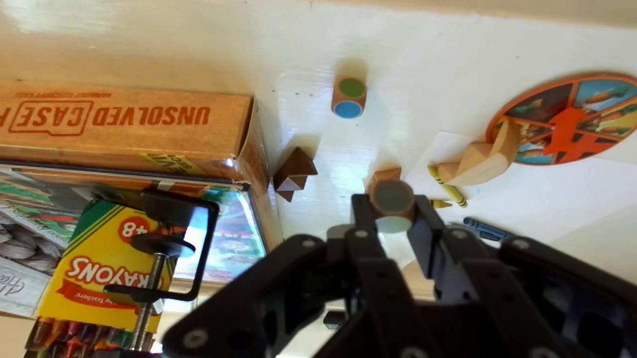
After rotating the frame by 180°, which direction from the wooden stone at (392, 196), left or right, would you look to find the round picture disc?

left

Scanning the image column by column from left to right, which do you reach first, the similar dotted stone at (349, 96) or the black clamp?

the black clamp

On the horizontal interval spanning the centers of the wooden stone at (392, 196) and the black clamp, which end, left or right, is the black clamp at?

left

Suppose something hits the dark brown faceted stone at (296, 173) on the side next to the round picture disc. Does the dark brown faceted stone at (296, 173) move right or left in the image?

left

